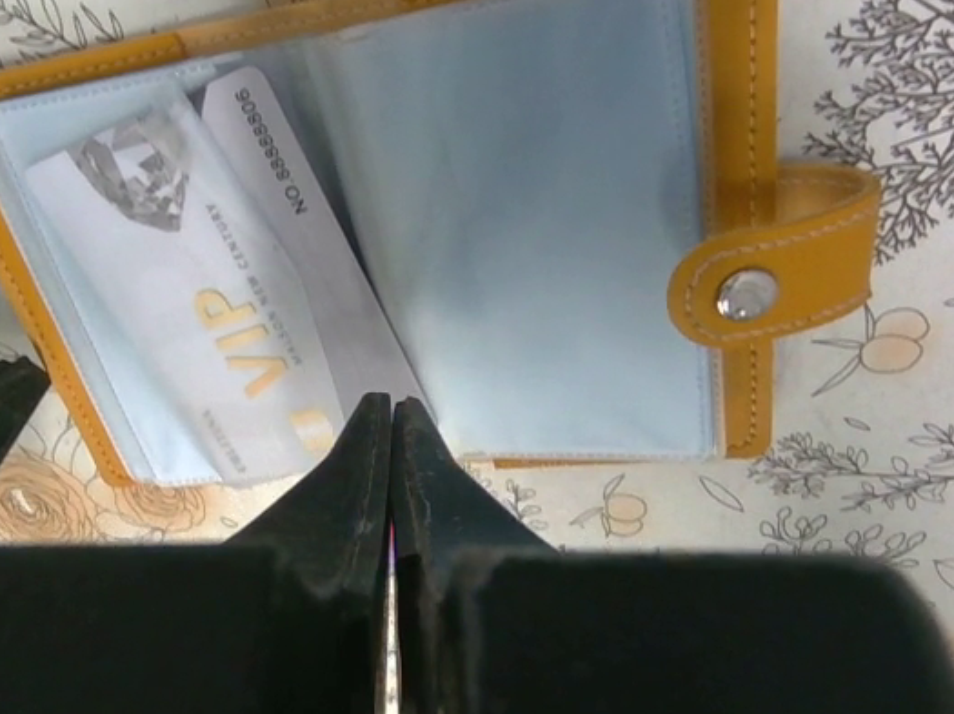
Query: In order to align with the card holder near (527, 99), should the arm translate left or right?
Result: right
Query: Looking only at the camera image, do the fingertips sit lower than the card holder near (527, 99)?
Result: yes
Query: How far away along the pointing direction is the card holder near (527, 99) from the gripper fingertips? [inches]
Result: 1.1
